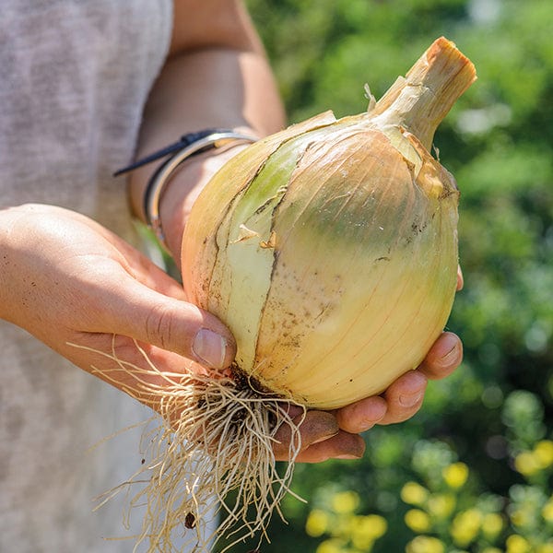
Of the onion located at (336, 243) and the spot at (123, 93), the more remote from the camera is the spot at (123, 93).
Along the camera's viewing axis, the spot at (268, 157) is 70.8 centimetres out.
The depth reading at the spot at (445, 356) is 71.9 centimetres.
